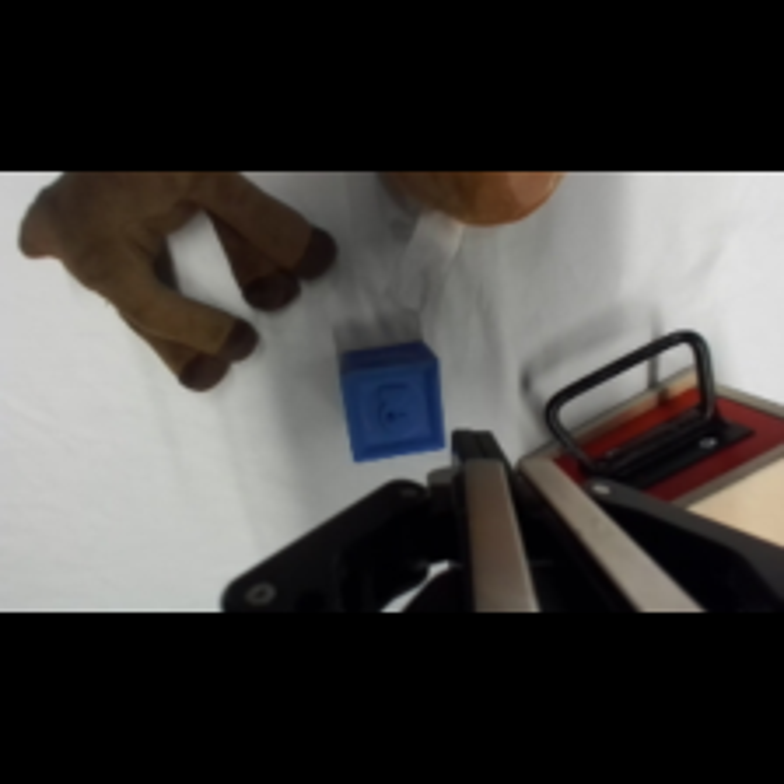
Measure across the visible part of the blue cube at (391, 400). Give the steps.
Real size ≈ 5.6 cm
Opposite edges: (344, 408), (440, 393)
Size in pixels = √((440 - 344)² + (408 - 393)²) = 97 px
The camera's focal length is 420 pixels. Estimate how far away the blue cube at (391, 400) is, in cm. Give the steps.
Depth = focal length × real size / size in pixels = 420 × 5.6 / 97 = 24.2 cm
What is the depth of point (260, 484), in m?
0.31
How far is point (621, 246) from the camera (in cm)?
27.9
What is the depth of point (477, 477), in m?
0.11
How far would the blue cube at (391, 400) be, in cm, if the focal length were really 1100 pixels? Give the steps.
Depth = focal length × real size / size in pixels = 1100 × 5.6 / 97 = 63.5 cm
